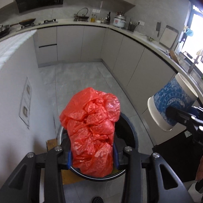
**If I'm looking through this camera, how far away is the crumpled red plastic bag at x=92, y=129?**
about 3.4 inches

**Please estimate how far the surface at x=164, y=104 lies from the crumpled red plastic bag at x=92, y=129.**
about 4.5 inches

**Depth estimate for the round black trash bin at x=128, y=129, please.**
about 12.0 inches

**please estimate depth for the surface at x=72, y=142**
about 3.2 inches

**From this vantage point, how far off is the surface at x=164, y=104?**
about 4.9 inches

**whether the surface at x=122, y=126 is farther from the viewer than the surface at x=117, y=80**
no

